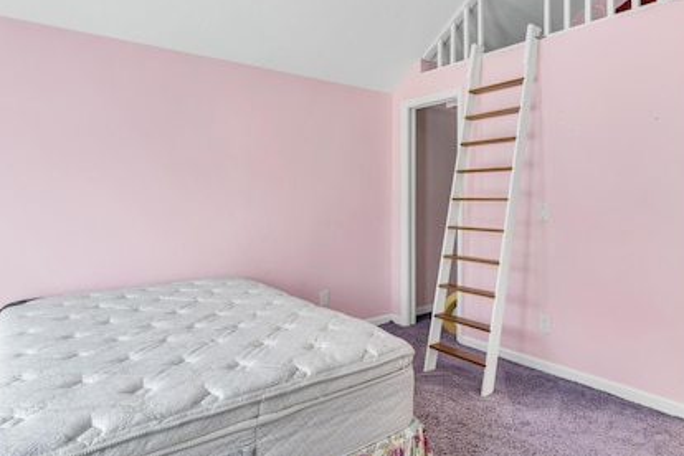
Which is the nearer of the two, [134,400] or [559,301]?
[134,400]

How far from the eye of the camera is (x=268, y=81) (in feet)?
10.5

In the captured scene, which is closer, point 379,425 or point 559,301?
point 379,425

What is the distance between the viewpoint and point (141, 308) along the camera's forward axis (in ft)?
7.57

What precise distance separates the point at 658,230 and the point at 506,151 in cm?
104

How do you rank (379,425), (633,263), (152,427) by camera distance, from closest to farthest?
(152,427) → (379,425) → (633,263)

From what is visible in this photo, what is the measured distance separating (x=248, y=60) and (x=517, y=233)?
213cm

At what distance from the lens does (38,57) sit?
98.1 inches

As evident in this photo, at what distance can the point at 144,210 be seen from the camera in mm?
2824

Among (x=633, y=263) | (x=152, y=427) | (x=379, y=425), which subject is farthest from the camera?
(x=633, y=263)

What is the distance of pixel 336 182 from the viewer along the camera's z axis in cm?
357

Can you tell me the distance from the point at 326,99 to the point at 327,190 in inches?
27.3

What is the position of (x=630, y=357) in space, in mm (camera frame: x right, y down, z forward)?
(1575, 703, 2410)

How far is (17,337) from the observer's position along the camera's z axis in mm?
1884

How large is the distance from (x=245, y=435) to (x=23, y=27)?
93.3 inches

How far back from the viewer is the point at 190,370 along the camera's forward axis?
4.98 feet

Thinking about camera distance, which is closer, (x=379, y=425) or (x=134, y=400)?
(x=134, y=400)

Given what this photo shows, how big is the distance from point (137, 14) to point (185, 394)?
2151 mm

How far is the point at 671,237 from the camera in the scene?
2192 mm

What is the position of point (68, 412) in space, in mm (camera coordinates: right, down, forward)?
(-686, 462, 1268)

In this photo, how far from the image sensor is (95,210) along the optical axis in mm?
2680

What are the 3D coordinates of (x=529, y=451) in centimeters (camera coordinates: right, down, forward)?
(82, 97, 199)

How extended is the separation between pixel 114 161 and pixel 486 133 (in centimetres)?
234
